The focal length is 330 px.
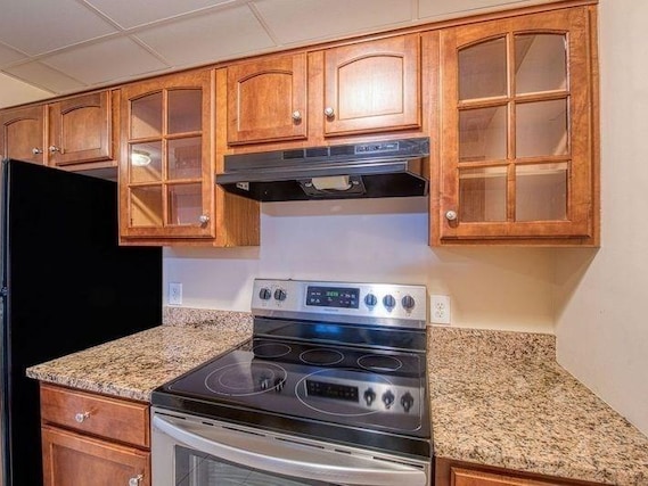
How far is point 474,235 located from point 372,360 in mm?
627

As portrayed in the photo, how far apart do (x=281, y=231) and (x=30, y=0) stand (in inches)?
52.1

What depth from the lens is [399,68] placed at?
1121 mm

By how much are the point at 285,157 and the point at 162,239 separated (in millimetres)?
681

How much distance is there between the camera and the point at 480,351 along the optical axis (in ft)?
4.44

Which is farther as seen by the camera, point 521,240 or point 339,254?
point 339,254

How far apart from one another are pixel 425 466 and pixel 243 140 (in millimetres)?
1188

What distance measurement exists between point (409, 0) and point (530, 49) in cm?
52

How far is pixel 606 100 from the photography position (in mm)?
950

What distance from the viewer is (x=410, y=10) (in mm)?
1336

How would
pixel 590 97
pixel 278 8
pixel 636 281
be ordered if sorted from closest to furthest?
pixel 636 281 < pixel 590 97 < pixel 278 8

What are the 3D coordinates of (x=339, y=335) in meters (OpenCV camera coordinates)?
(0.07, 0.41, 1.46)

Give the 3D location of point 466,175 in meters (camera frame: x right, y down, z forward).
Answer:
(0.47, -0.22, 1.09)

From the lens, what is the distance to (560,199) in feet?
3.35

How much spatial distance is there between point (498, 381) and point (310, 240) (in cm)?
94

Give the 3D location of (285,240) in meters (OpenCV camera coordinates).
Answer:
(-0.19, -0.01, 1.62)

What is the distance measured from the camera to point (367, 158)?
1.07 meters

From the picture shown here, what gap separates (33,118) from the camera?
161 cm

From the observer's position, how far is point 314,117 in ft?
3.93

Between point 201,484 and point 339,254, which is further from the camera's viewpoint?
point 339,254

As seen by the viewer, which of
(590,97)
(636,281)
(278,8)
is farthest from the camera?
(278,8)

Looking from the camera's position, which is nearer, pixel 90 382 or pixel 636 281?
pixel 636 281

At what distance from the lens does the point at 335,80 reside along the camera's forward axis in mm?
1179
